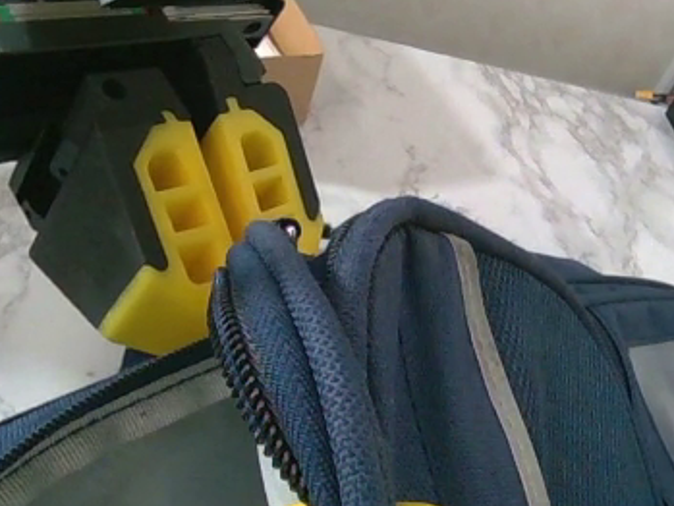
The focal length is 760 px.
Query: Please report how much more distance separates the camera from point (16, 238) than from point (8, 116). Tell me briefly.
Result: By about 21.8 centimeters.
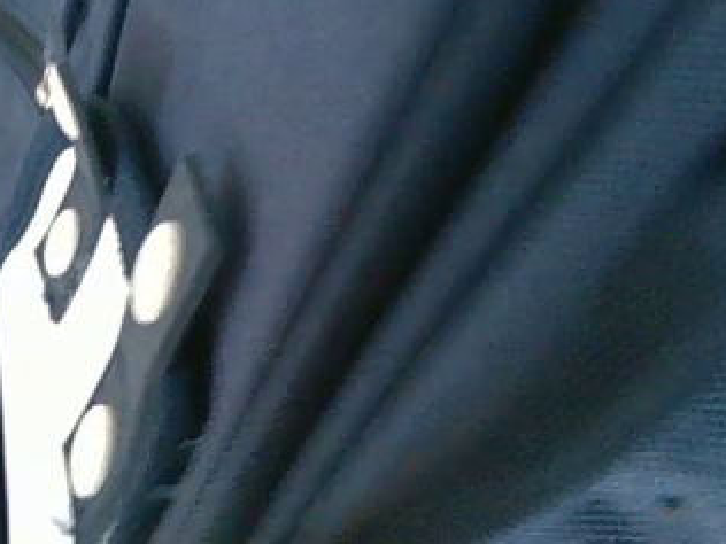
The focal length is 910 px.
Query: Please report how much more distance separates the camera from point (74, 70) than from point (331, 290). Tell me briefly.
Result: By about 8.6 centimeters.
